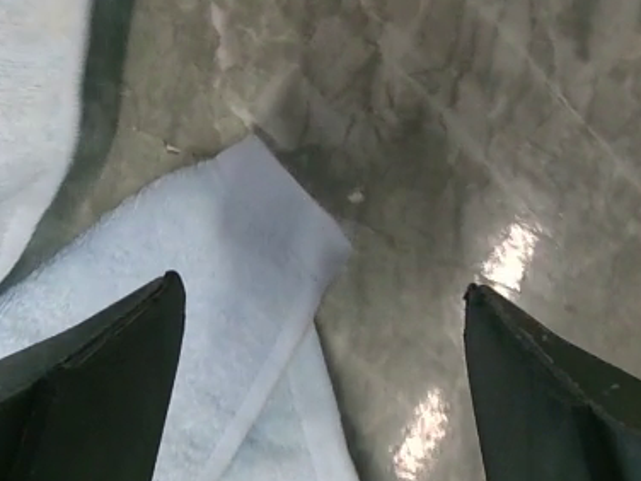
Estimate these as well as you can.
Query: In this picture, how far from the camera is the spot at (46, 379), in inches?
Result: 4 inches.
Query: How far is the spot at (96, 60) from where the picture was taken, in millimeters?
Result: 199 millimeters.
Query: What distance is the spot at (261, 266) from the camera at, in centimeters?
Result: 18 centimeters.
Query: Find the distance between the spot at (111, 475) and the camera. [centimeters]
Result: 11 centimeters.
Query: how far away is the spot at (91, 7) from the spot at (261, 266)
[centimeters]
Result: 9 centimeters.
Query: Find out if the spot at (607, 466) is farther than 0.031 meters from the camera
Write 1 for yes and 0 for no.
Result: 1
